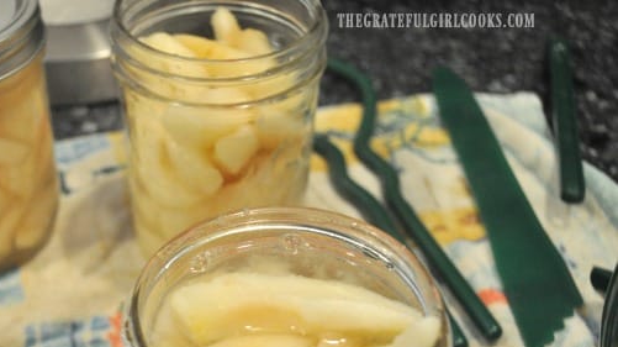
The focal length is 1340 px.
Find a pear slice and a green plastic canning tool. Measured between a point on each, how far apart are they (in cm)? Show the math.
Pear slice: pixel (286, 309), depth ≈ 38.4 cm
Green plastic canning tool: pixel (507, 220), depth ≈ 54.2 cm
Gap in the image plane ≈ 10.0 cm
Depth gap = 54.2 − 38.4 = 15.8 cm
Distance = √(gap in the image plane² + depth gap²) = √(10.0² + 15.8²) = 18.7 cm
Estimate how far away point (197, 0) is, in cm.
52.4
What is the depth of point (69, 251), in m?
0.548
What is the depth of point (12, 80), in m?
0.497
